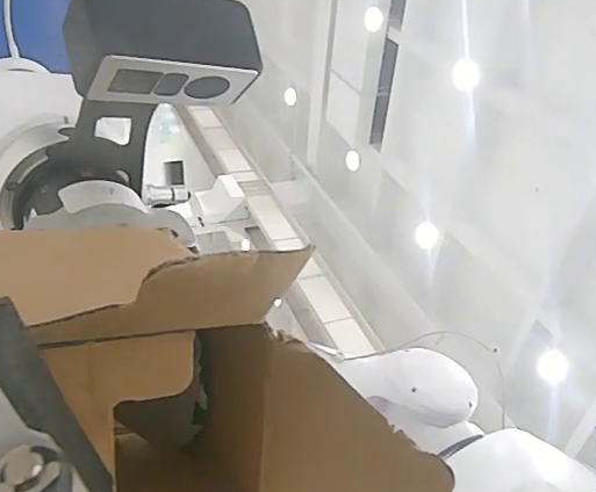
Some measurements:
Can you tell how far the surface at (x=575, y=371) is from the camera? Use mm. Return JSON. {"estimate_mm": 4760}
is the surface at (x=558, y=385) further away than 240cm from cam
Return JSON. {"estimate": true}
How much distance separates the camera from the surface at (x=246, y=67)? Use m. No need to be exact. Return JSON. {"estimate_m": 0.22}
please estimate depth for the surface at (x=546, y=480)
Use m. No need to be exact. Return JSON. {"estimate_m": 0.44}
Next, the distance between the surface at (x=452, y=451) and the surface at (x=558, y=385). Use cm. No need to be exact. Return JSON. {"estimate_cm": 503}
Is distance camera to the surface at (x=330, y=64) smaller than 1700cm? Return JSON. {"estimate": true}
